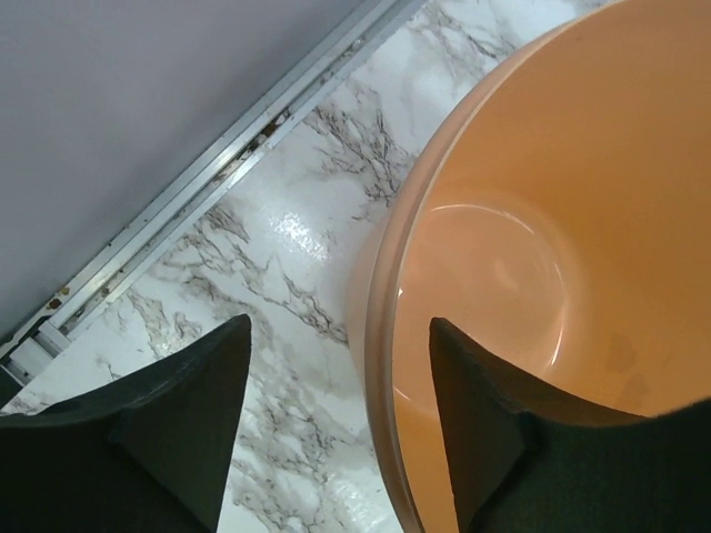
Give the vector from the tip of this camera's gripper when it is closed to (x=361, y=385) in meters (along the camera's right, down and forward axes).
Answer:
(0.009, 0.076, 0.212)

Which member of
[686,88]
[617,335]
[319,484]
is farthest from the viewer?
[319,484]

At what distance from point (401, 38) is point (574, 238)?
22.3cm

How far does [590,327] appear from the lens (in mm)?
350

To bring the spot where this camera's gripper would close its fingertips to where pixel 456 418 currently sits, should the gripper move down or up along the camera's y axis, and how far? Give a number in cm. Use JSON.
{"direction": "down", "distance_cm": 1.8}

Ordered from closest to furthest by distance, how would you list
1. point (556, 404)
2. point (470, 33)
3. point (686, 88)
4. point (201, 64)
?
point (556, 404), point (686, 88), point (201, 64), point (470, 33)

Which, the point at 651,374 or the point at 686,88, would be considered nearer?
the point at 686,88

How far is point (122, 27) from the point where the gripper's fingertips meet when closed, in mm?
181

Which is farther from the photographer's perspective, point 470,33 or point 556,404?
point 470,33

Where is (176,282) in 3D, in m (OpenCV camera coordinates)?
(-0.146, 0.009, 0.346)

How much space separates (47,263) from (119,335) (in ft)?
0.242

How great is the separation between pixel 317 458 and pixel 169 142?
0.273 m

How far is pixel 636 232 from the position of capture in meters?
0.280

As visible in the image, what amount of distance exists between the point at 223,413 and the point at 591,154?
23.3 centimetres

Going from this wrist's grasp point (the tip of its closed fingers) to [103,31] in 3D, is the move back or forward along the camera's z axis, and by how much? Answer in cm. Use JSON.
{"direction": "forward", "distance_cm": 4.9}

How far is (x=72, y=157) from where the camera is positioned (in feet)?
0.817

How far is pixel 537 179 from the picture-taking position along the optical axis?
293 millimetres

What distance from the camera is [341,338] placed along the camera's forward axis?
0.361m

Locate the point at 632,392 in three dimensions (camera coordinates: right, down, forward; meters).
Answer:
(0.191, 0.084, 0.300)

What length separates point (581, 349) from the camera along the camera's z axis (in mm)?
354

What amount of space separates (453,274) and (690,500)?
33.4cm

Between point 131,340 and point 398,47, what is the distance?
12.96 inches

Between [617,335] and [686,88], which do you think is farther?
[617,335]

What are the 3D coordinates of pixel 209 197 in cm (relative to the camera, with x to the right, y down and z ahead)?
(-12.3, -6.1, 35.7)

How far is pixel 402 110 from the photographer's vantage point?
37.3 cm

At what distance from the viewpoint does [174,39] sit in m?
0.240

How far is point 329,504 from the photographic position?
0.355m
